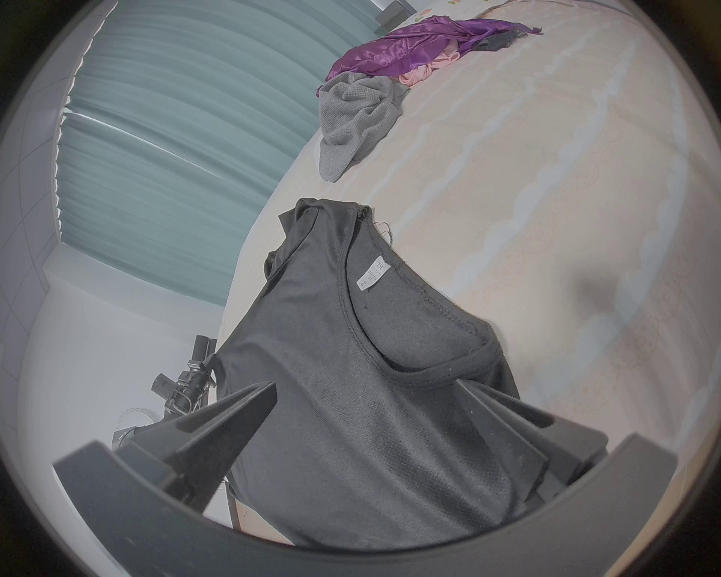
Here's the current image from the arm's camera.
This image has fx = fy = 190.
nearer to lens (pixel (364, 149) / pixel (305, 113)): pixel (364, 149)
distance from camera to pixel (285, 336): 10 in
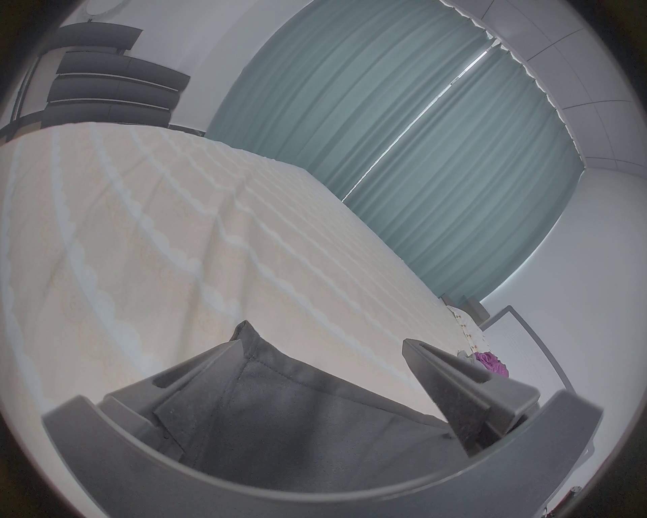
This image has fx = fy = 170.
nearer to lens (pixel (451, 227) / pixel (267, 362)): pixel (267, 362)
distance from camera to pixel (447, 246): 52 in
